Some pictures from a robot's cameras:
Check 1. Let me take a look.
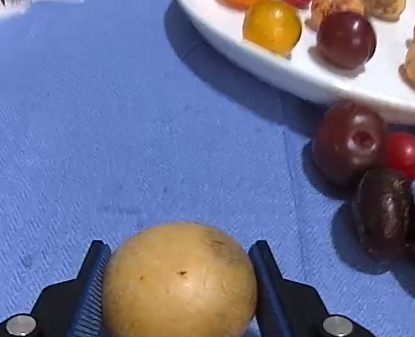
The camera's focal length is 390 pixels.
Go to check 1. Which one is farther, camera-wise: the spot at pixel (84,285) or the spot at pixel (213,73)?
spot at pixel (213,73)
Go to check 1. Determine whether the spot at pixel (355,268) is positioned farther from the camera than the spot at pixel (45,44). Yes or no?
no
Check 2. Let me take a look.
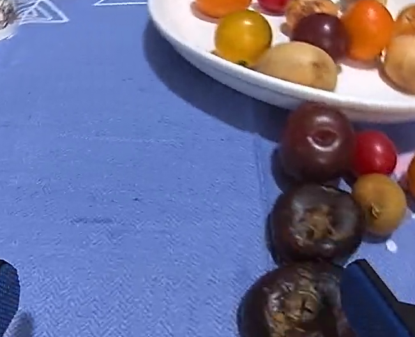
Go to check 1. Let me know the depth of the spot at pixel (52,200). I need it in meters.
0.160
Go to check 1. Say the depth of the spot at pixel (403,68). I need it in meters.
0.263
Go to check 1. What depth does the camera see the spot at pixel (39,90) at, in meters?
0.209
